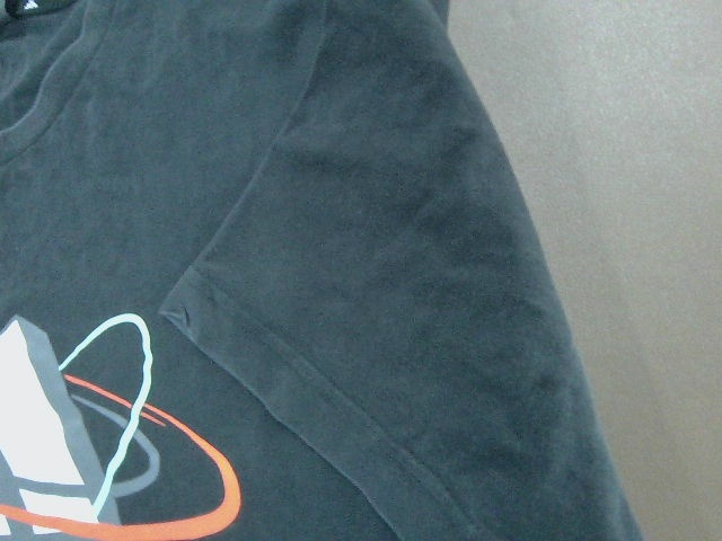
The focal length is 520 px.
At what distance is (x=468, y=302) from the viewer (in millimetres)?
174

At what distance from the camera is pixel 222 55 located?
0.229 meters

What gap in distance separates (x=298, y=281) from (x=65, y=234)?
125mm

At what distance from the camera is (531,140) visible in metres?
0.187

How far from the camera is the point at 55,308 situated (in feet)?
0.801

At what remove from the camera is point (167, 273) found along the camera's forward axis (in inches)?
8.91

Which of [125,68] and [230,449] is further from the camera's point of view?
[125,68]

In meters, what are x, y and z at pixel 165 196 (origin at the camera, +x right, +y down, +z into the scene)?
(-0.087, -0.032, 0.231)

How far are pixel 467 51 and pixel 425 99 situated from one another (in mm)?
33

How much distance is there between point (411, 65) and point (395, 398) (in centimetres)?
11.8

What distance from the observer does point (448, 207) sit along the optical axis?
0.178 m

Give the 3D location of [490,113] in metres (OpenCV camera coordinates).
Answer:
(0.047, -0.058, 0.193)

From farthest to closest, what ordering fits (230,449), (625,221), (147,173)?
(147,173), (230,449), (625,221)

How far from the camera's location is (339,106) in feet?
0.658

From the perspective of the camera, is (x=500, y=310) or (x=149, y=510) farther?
(x=149, y=510)

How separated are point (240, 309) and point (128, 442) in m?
0.080

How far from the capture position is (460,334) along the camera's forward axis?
175 millimetres

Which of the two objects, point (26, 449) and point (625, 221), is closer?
point (625, 221)

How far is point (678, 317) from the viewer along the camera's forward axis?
6.58 inches

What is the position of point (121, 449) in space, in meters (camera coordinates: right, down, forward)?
(-0.105, 0.078, 0.226)

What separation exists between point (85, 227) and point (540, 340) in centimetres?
20.6

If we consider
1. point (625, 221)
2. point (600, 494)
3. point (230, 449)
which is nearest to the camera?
point (600, 494)

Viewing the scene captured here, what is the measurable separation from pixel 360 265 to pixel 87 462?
0.505ft
